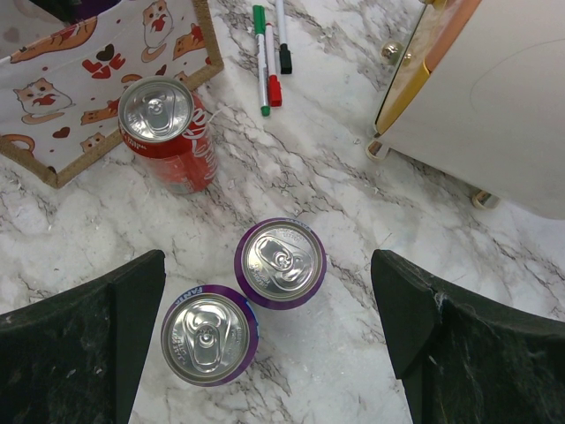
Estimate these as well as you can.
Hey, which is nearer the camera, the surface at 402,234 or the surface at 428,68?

surface at 428,68

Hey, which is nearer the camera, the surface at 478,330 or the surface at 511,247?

surface at 478,330

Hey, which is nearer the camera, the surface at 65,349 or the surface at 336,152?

surface at 65,349

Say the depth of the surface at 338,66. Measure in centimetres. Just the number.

40.3

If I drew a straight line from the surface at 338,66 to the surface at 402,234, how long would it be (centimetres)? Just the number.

20.6

